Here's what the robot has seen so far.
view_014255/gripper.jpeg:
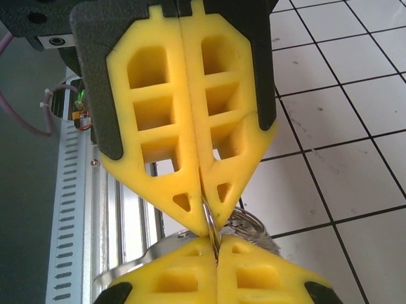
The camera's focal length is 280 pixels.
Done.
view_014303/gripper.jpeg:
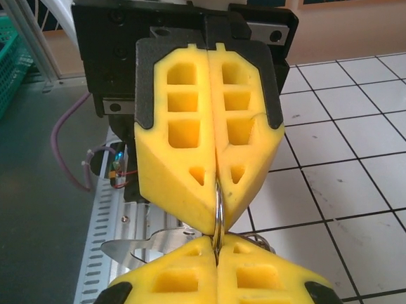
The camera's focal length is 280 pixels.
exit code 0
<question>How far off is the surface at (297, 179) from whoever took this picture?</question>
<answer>43.5 centimetres</answer>
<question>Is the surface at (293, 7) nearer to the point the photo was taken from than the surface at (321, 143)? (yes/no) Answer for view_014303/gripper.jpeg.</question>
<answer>no</answer>
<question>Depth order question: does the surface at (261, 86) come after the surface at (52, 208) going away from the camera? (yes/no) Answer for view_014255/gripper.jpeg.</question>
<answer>no</answer>
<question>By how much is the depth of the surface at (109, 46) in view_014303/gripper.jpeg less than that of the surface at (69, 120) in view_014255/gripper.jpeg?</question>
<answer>30.8 centimetres</answer>
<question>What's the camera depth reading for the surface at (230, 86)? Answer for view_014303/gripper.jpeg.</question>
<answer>9.9 centimetres</answer>
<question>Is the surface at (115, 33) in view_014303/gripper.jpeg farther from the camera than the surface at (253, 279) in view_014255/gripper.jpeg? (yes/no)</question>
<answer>yes</answer>
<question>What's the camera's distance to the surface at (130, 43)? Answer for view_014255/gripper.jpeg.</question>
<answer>7.0 centimetres</answer>
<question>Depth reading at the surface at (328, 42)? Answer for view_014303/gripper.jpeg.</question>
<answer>69.8 centimetres</answer>
